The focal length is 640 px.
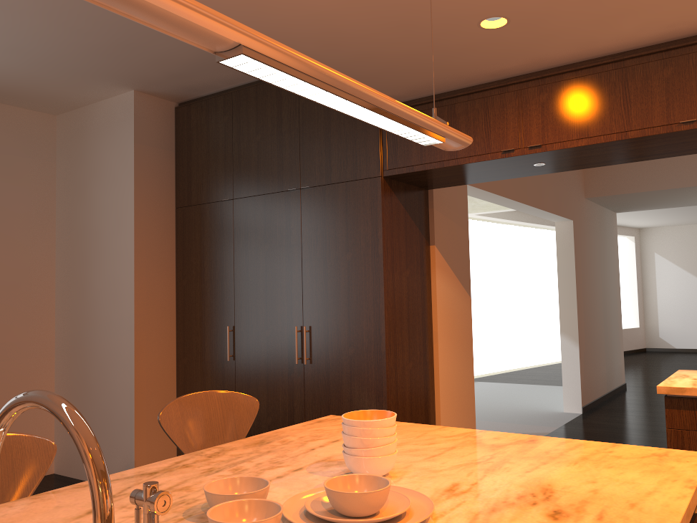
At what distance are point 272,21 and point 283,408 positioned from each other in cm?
260

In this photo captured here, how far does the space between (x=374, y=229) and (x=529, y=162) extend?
1.01 m

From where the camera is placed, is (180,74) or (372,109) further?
(180,74)

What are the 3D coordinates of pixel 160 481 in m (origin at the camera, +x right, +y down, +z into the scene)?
(-0.47, 0.54, 1.57)

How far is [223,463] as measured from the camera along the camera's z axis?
5.71ft

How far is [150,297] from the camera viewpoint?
484 centimetres

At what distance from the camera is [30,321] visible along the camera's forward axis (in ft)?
16.8

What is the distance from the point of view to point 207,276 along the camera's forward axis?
15.9 ft

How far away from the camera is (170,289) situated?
500 cm

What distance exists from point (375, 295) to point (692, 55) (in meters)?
2.12

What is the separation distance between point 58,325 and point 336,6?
386 centimetres

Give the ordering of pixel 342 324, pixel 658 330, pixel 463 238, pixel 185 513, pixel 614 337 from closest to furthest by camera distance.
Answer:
pixel 185 513
pixel 342 324
pixel 463 238
pixel 614 337
pixel 658 330

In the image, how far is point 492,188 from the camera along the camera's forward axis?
545 cm

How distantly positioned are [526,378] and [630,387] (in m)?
1.78

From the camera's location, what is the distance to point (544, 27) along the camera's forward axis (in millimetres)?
2937

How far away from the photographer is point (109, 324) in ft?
16.0

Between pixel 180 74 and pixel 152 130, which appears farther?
pixel 152 130

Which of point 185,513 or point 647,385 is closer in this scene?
point 185,513

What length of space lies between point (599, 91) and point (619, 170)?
16.3 feet

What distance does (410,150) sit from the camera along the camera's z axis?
3908 millimetres

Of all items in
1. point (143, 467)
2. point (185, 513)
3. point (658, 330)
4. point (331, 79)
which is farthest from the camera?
point (658, 330)

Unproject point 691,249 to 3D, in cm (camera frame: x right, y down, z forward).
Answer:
(810, -28, 1505)

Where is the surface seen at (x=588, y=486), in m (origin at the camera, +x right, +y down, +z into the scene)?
(0.55, 0.51, 1.46)
